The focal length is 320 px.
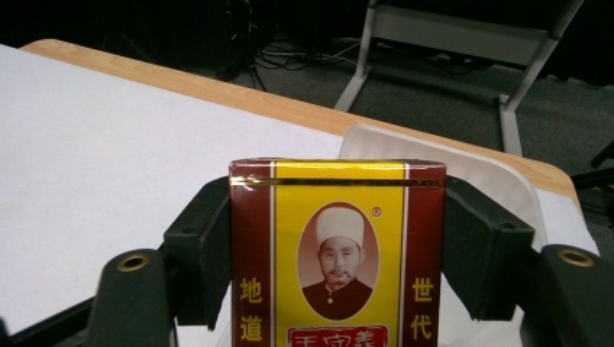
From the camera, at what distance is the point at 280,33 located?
199.5 centimetres

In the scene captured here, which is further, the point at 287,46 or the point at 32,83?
the point at 287,46

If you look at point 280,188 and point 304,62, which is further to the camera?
point 304,62

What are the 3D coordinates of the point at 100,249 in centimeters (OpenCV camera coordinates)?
(-16.5, 6.1, 25.0)

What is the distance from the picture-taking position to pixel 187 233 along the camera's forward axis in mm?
66

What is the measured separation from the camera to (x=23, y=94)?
37.2 cm

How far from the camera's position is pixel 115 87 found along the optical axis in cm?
39.3

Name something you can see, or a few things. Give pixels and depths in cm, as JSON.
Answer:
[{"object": "box", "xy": [336, 217], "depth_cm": 8.5}]

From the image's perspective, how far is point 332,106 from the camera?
5.058 feet

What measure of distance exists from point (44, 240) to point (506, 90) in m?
2.055

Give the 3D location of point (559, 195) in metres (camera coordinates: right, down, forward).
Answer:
(0.259, 0.023, 0.319)

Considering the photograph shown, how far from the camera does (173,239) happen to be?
0.212 feet

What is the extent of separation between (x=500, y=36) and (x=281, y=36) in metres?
1.212

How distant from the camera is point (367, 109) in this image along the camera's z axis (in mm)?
1531

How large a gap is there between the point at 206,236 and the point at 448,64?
2127 mm

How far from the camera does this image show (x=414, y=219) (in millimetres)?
85

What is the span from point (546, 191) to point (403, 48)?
5.739ft

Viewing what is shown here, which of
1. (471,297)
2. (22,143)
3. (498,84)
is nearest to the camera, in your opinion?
(471,297)
